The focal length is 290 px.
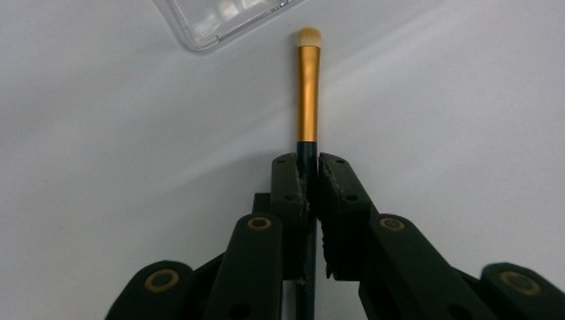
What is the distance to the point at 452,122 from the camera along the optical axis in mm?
115

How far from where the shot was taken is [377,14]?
4.56 inches

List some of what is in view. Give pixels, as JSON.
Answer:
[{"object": "clear organizer", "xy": [227, 20]}]

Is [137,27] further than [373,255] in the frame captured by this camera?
Yes

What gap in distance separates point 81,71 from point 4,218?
6.3 cm

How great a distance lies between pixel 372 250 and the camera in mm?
68

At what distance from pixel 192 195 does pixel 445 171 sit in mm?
100

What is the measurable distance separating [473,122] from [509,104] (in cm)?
1.7

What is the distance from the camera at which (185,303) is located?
52 millimetres

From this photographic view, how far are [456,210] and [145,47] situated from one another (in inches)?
5.43

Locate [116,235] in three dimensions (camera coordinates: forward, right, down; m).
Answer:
(0.110, -0.063, 0.029)

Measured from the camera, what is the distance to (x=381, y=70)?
0.377ft

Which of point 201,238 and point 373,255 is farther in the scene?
point 201,238

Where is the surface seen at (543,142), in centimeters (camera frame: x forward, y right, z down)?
(11.5, 10.5, -0.7)

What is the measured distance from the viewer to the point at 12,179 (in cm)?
10.9

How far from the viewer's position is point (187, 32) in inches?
4.44

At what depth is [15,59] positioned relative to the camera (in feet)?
0.37
